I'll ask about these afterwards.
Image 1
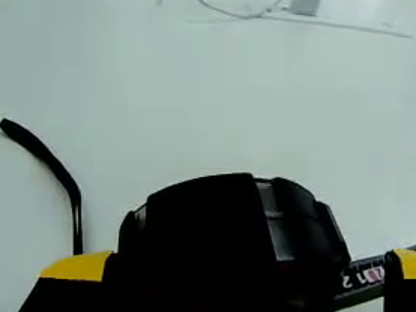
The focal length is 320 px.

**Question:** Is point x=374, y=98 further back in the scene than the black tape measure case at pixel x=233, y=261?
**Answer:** Yes

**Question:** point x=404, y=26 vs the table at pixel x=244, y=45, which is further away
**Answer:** Point x=404, y=26.

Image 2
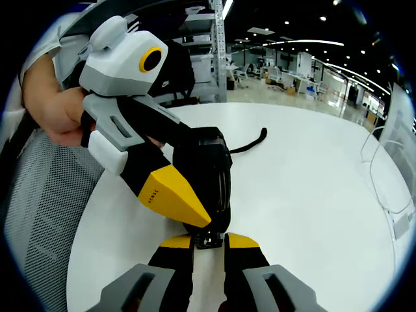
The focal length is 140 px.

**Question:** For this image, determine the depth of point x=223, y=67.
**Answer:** Point x=223, y=67 sits about 27.7 in away.

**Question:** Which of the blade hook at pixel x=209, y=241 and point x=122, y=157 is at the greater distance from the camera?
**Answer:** The blade hook at pixel x=209, y=241, it's more distant.

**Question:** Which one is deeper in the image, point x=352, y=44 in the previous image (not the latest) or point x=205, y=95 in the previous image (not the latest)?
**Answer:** Point x=352, y=44 in the previous image (not the latest) is more distant.

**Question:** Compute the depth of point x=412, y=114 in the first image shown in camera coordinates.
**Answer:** Roughly 11.2 in.

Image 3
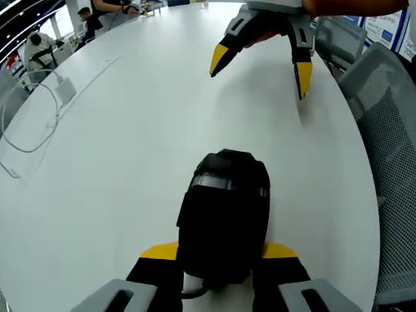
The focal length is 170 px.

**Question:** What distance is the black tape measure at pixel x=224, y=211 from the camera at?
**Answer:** Close to 2.9 in.

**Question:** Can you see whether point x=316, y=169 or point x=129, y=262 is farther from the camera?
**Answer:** Farther: point x=316, y=169

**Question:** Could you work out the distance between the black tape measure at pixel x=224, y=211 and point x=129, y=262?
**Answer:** My estimate is 5.3 in.

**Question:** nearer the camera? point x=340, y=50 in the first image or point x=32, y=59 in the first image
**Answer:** Closer: point x=32, y=59 in the first image

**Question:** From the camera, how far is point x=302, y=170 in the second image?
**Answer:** 7.4 in.

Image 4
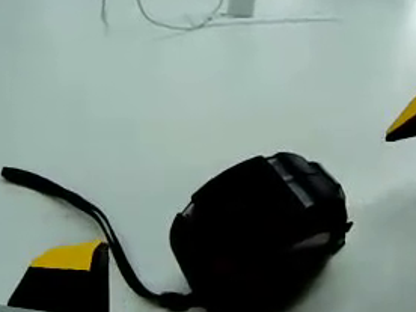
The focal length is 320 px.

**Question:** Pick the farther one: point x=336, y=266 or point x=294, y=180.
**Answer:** I think point x=336, y=266.

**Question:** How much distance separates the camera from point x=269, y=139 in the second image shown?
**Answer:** Around 9.9 in.

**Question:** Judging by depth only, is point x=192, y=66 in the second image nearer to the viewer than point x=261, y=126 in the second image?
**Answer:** No

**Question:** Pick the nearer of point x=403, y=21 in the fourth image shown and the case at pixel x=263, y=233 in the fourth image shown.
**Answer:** The case at pixel x=263, y=233 in the fourth image shown, by the look of it.

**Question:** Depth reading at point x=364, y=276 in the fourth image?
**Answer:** Roughly 7.3 in from the viewpoint.

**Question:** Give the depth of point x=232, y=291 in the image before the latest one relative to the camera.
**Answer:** Maybe 4.5 in.

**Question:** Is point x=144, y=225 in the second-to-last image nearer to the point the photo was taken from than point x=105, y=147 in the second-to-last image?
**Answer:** Yes

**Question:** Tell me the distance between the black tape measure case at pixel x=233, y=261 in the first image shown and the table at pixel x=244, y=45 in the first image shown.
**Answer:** The distance is about 12.5 in.

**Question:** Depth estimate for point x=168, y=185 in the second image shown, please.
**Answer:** 3.0 in from the camera.

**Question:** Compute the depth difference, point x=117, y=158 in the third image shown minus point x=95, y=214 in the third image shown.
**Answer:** Roughly 1.6 in farther from the camera.

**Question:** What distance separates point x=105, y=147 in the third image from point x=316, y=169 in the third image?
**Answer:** That's roughly 11.0 in.

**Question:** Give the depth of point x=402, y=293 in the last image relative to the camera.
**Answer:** 6.7 in.

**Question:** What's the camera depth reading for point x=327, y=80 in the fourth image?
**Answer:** I'd say 14.5 in.

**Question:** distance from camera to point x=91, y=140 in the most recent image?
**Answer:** Maybe 10.9 in.

